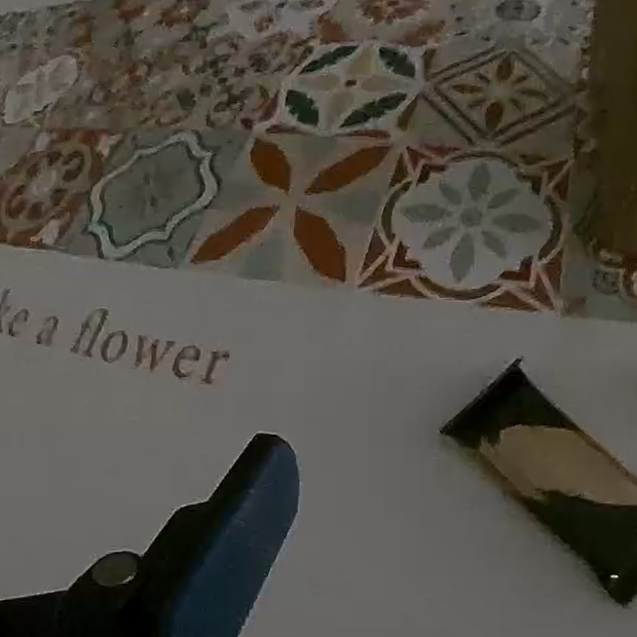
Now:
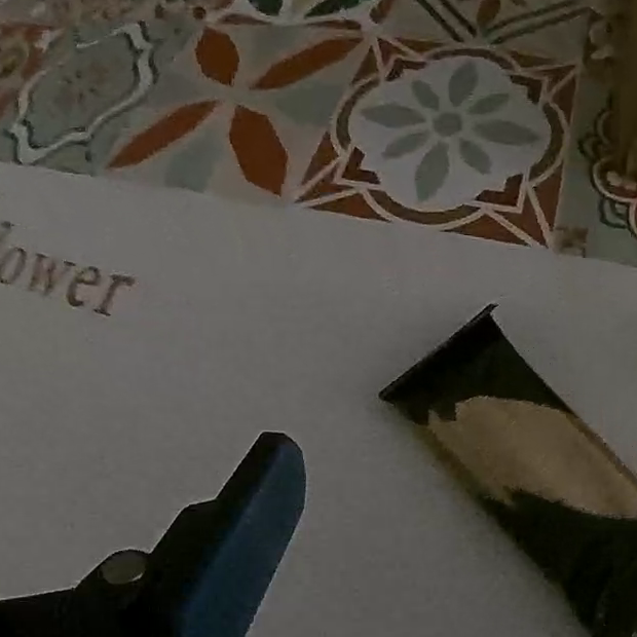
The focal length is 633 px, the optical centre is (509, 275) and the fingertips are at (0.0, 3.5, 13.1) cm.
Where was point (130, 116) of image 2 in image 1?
[203, 218]
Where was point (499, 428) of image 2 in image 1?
[531, 448]
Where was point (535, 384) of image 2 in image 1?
[555, 414]
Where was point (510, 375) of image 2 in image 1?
[536, 409]
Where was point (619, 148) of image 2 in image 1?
[606, 230]
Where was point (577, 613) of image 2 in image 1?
[598, 578]
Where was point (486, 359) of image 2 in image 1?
[517, 398]
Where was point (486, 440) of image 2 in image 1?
[522, 456]
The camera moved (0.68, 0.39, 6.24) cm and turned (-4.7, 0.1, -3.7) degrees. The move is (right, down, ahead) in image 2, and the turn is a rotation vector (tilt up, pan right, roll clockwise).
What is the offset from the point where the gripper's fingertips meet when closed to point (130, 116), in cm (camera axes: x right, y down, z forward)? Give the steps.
Same point in image 1: (203, 218)
Lens distortion: too large to triangulate
Depth ≈ 22.4 cm
Right of the camera ≈ -15.8 cm
Down from the camera ≈ -6.6 cm
From the fingertips = (right, down, depth) - fingertips = (-15.8, -6.6, 22.4) - (0.0, 3.5, 13.1) = (-15.8, -10.1, 9.3) cm
Is that point where the fingertips would close? no
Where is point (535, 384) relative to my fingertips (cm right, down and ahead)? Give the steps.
Same point in image 1: (555, 414)
Lens distortion: too large to triangulate
Depth ≈ 16.5 cm
Right of the camera = (x - centre x) * depth / focal length = (535 - 509) * 16.5 / 633 = 0.7 cm
Down from the camera = (y - centre y) * depth / focal length = (384 - 275) * 16.5 / 633 = 2.8 cm
From the fingertips = (right, down, depth) - fingertips = (0.7, 2.8, 16.5) - (0.0, 3.5, 13.1) = (0.7, -0.7, 3.4) cm
Is that point where the fingertips would close? no
